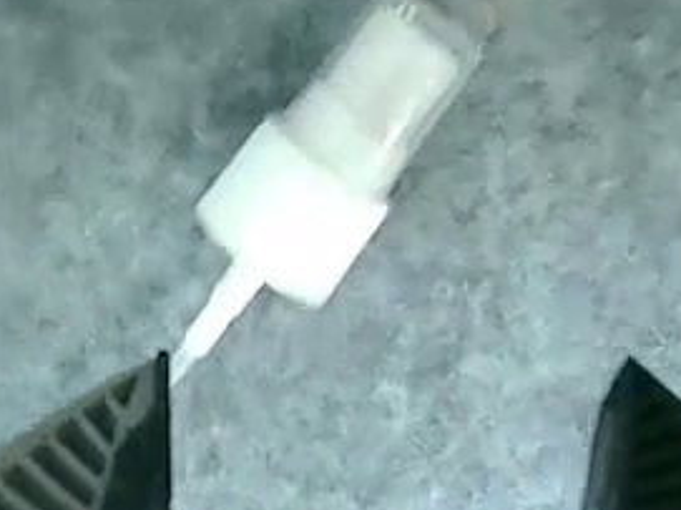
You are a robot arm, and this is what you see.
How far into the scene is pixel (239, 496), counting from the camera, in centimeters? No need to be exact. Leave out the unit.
20
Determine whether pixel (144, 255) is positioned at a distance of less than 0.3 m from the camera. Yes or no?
yes
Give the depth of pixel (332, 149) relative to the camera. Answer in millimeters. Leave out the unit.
164
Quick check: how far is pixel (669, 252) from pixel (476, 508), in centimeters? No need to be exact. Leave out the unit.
6
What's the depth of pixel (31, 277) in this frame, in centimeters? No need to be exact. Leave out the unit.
18
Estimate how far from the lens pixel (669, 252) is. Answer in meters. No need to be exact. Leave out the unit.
0.19
